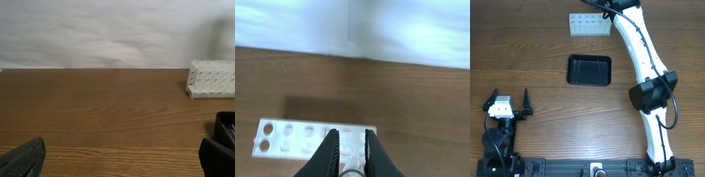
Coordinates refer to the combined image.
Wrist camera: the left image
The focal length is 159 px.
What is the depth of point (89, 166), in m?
0.276
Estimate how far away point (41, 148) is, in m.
0.096
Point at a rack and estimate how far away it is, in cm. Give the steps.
Pixel: (225, 79)
Endpoints: (226, 60), (226, 97)
Apparent size = 97 - 60 = 37 px
True size ≈ 10.3 cm
Distance from the camera = focal length × true size / apparent size = 159 × 10.3 / 37 = 44.3 cm
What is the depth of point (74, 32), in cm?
59.0
